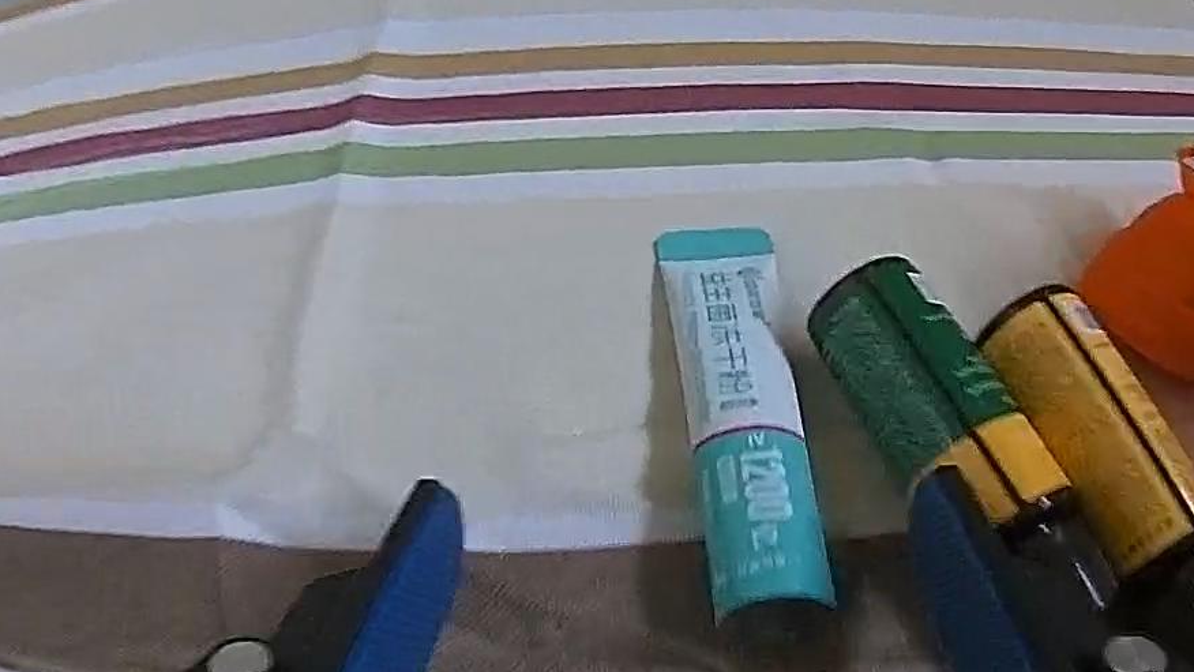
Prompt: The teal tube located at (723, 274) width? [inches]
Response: 0.7 inches

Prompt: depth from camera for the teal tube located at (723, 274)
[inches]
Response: It's about 6.4 inches away.

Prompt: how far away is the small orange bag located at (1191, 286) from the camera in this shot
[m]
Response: Around 0.133 meters.

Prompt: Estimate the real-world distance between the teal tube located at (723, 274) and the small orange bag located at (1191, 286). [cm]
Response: Looks like 9.0 centimeters.

